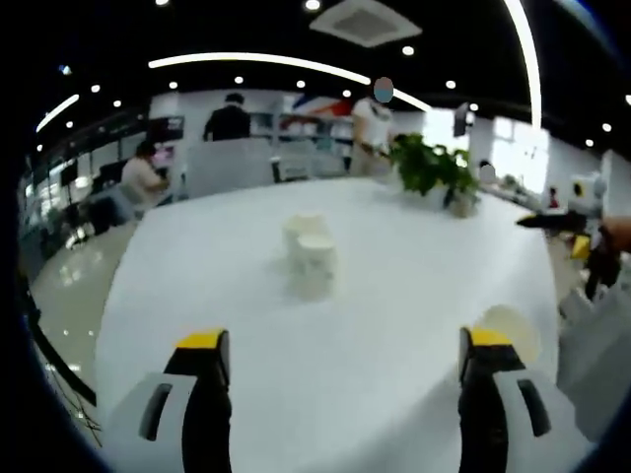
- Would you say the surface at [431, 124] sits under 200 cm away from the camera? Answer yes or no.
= no
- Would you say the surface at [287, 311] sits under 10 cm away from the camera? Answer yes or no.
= no
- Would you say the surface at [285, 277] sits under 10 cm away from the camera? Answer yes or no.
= no
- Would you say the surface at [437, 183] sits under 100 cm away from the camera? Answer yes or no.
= yes
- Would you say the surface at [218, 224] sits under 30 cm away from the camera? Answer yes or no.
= no
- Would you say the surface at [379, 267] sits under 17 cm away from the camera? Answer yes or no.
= no
